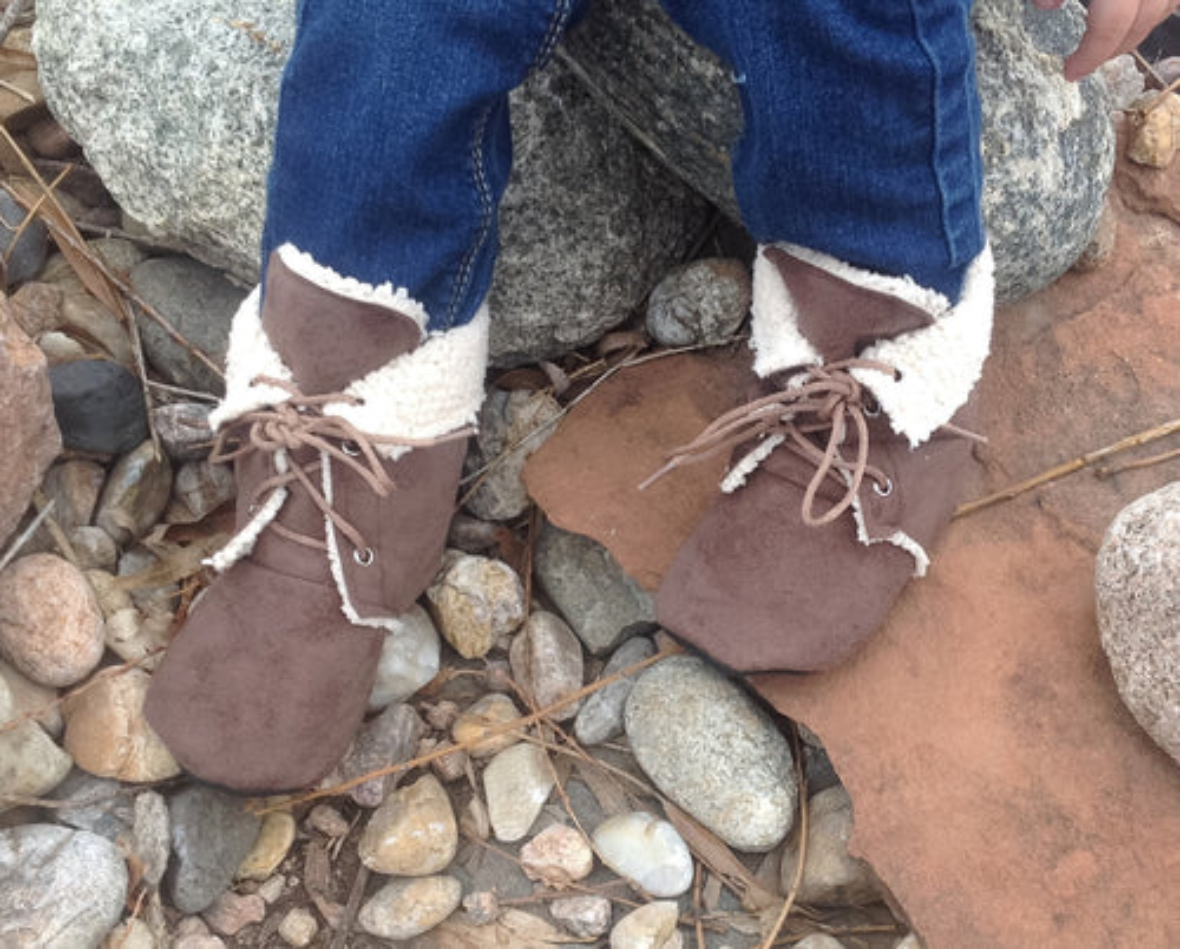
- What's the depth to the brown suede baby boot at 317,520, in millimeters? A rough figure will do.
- The brown suede baby boot at 317,520 sits about 523 mm away.
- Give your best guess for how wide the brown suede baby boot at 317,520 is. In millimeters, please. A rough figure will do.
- I'd put it at 55 mm.
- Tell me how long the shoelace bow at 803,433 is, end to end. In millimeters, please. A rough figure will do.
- Approximately 90 mm.
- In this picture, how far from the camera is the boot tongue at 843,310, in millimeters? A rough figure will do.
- About 510 mm from the camera.
